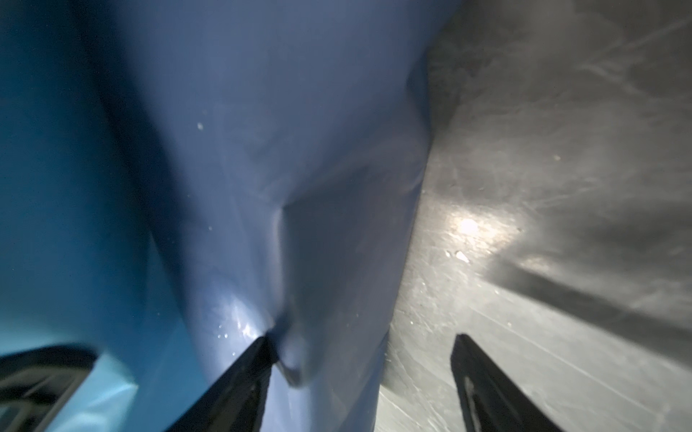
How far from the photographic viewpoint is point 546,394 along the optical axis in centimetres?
11.2

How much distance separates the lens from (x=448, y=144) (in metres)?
0.099

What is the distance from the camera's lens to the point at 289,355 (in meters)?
0.088

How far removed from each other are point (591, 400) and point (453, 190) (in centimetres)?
10.0

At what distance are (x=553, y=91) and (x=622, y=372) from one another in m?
0.101

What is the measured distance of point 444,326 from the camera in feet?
0.445

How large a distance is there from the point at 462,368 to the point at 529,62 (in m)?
0.095

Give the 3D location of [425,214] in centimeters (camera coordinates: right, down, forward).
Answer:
(3.1, 0.2, 11.7)

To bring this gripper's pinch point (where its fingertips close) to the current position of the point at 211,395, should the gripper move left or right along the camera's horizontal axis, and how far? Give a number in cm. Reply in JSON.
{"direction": "left", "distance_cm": 3.9}

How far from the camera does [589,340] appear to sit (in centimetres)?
9.3

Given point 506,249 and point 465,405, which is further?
point 506,249

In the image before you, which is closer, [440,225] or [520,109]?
[520,109]

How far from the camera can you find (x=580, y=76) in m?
0.070

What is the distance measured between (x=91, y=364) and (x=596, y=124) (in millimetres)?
167

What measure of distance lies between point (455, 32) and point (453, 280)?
0.099 metres

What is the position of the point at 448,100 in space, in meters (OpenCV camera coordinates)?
(0.033, -0.039, 0.093)

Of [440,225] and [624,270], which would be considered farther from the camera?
[440,225]

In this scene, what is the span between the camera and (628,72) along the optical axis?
0.210 ft

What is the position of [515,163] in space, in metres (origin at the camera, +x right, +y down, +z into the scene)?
(0.055, -0.015, 0.087)

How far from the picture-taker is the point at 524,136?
83 mm

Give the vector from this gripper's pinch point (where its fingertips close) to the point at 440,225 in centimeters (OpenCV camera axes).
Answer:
(3.8, -4.3, 2.1)

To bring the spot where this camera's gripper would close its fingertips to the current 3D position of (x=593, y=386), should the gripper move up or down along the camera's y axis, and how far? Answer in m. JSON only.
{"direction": "down", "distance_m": 0.018}

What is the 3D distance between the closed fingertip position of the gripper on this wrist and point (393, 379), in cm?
12.0

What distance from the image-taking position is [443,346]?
14.2 centimetres
